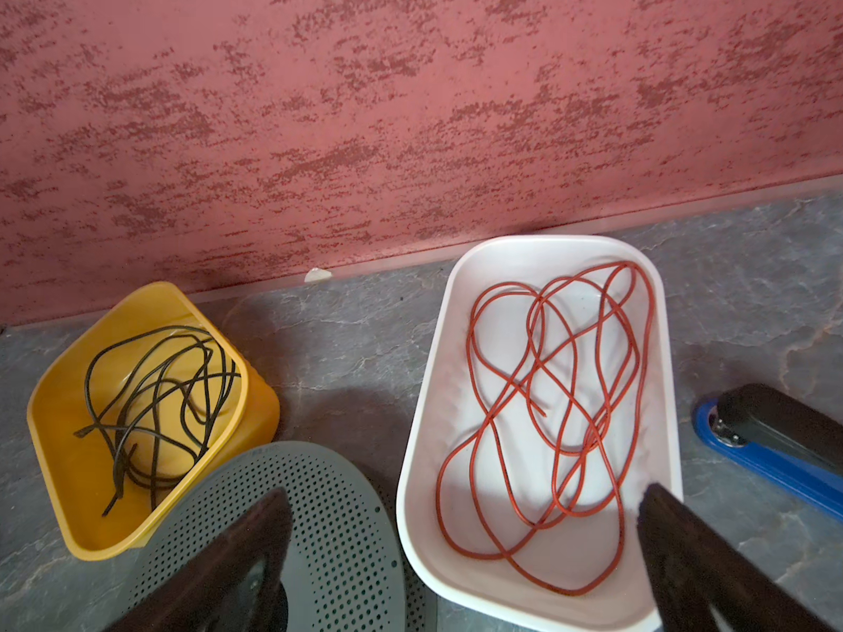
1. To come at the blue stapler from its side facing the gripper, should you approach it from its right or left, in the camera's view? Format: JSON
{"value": "left"}
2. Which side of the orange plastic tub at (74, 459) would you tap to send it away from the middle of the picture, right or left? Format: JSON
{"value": "right"}
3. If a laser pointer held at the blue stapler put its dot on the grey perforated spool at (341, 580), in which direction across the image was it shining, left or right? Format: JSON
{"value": "left"}
